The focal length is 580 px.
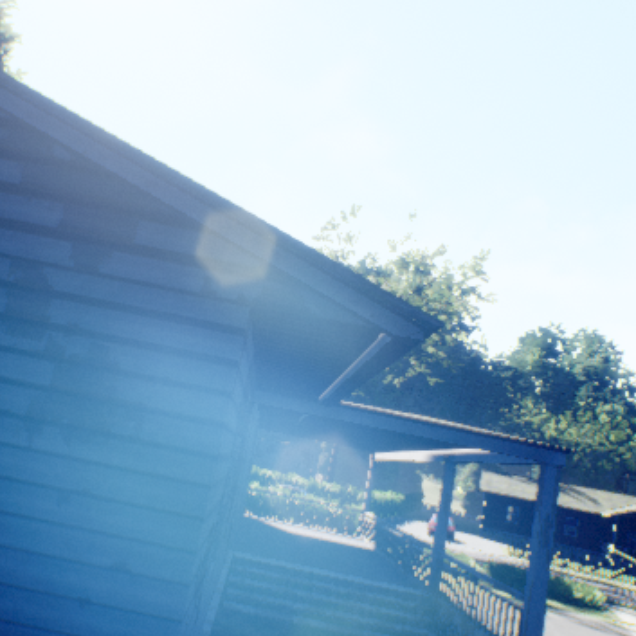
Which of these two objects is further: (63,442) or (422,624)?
(422,624)

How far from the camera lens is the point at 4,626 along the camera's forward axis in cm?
373

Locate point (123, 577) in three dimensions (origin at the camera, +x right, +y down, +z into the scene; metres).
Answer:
(-1.39, 1.84, 3.88)

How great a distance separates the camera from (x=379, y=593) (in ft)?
44.2

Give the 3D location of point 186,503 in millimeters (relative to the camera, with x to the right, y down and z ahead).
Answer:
(-967, 1353, 4046)

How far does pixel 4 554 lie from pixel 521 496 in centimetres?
5692

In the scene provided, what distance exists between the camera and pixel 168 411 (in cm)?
419

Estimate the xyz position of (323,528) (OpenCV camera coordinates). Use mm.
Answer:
(130, 8626, 23108)

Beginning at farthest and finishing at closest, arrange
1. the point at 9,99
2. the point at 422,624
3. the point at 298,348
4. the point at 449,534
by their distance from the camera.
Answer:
the point at 449,534 → the point at 422,624 → the point at 298,348 → the point at 9,99

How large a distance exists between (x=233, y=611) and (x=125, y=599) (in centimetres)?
916

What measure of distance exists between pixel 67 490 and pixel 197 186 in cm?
237

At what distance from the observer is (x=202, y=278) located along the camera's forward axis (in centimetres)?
446

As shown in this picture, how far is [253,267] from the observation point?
452 centimetres

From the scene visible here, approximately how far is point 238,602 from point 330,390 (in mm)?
7750

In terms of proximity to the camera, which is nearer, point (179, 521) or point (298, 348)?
point (179, 521)

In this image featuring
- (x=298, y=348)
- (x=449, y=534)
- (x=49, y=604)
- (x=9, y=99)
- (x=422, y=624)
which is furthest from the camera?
(x=449, y=534)

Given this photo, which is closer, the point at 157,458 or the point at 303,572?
the point at 157,458

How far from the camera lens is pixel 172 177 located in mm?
3979

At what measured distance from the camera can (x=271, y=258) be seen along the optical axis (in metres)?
4.00

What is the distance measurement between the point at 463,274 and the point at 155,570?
4311 cm

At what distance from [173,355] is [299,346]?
161 cm

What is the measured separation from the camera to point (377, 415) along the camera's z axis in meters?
9.29

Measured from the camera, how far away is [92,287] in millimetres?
4353
